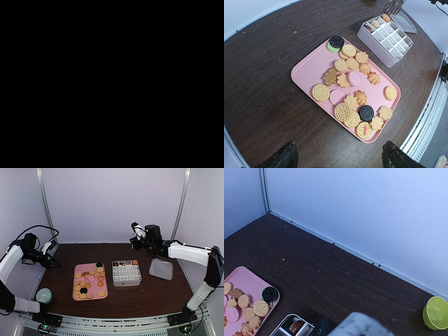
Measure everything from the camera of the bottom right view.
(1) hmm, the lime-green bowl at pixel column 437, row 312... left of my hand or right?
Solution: I'd say right.
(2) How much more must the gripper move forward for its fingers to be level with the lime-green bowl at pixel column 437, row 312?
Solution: Looks like 6.7 inches.
